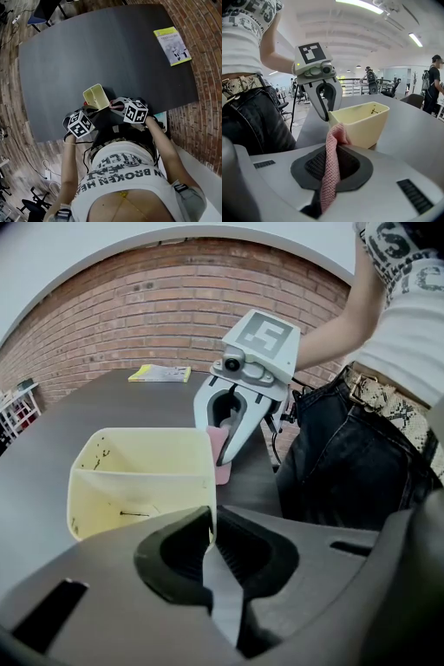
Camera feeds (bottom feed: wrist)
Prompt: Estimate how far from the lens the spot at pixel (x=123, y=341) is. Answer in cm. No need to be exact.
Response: Somewhere near 49 cm.

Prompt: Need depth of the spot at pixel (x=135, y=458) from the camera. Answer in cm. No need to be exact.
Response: It's 13 cm away.

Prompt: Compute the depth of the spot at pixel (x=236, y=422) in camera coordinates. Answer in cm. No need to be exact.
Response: Roughly 15 cm.

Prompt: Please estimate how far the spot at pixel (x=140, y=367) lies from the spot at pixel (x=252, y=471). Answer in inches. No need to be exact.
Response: 32 in

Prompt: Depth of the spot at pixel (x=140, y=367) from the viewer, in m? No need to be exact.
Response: Roughly 0.60 m.

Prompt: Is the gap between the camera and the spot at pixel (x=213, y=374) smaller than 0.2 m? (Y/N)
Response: Y.

